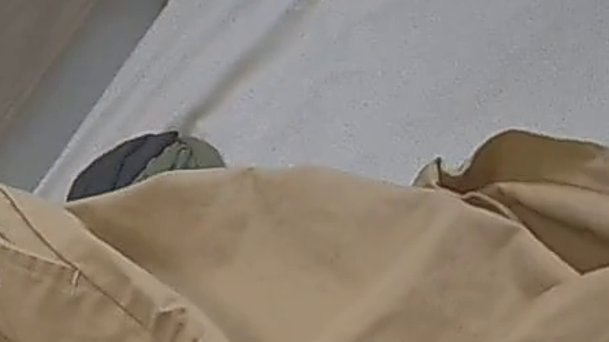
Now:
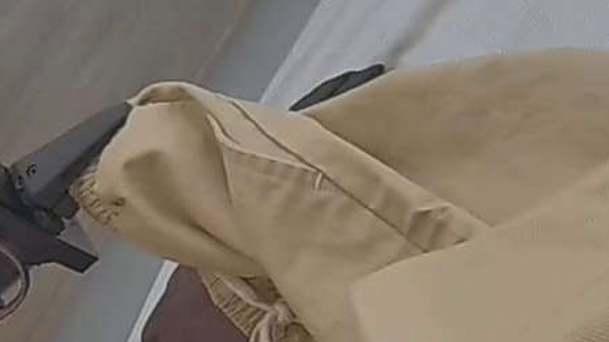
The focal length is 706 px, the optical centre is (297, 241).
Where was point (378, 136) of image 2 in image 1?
[142, 234]
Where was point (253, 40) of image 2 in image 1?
[65, 84]
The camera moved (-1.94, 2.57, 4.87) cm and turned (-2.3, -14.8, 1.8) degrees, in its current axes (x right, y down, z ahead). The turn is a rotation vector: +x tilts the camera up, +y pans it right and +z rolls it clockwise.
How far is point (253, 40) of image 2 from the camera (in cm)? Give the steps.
In image 1: (65, 84)
Lens distortion: too large to triangulate
Depth by eye ≈ 114.6 cm
